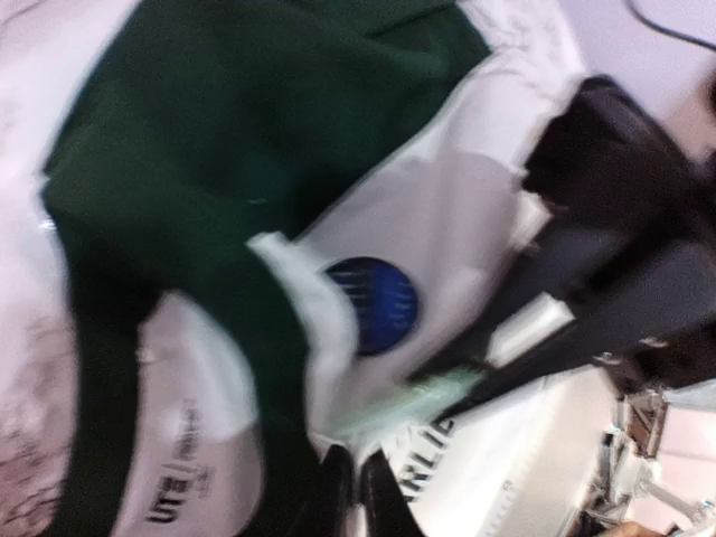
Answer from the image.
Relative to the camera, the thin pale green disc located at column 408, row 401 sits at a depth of 8 cm.
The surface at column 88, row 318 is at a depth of 10 cm.
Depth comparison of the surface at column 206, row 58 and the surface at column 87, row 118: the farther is the surface at column 206, row 58.
